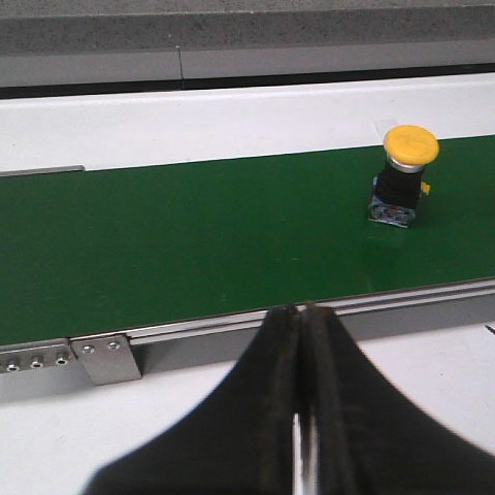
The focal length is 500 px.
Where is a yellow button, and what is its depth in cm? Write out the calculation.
Pixel: (411, 144)
Opposite edges: (384, 145), (438, 145)
Apparent span = 438 - 384 = 54 px
Physical span ≈ 3.6 cm
Depth = focal length * physical span / apparent span = 500 * 3.6 / 54 = 33.3 cm
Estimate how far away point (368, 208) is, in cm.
40.0
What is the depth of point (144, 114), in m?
0.56
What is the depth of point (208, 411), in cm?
7.2
